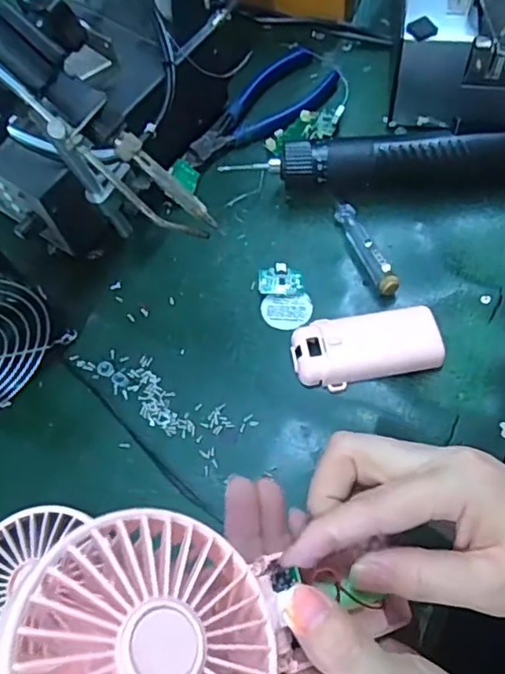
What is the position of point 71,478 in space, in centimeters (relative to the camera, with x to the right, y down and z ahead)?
(-11.0, 8.8, 36.5)

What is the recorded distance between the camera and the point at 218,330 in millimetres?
397

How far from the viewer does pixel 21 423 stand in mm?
388

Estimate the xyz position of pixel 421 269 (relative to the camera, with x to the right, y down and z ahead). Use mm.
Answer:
(119, -46, 399)

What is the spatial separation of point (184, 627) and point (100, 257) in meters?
0.304

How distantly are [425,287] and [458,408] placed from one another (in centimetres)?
8.8

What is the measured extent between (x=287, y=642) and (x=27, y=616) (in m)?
0.101

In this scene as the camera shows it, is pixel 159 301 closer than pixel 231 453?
No

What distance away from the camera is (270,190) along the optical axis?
0.441 metres

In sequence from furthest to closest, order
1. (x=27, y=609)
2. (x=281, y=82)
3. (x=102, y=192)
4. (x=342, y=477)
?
(x=281, y=82) > (x=102, y=192) > (x=342, y=477) > (x=27, y=609)

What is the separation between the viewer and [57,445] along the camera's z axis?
0.378m

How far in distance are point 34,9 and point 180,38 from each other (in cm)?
14.7

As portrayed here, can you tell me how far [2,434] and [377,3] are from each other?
0.455 meters

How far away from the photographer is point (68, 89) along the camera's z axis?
0.279 meters

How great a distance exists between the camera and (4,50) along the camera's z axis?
268mm

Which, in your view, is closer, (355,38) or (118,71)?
(118,71)

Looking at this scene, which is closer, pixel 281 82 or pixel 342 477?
pixel 342 477

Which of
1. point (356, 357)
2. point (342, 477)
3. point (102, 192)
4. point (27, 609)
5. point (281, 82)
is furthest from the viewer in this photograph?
point (281, 82)

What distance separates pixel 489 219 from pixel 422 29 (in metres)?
0.133

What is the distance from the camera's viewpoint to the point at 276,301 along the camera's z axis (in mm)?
400

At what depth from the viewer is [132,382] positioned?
38.9 centimetres

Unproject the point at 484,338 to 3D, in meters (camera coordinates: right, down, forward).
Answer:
(0.154, 0.002, 0.374)

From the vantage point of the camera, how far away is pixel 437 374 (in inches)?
14.41
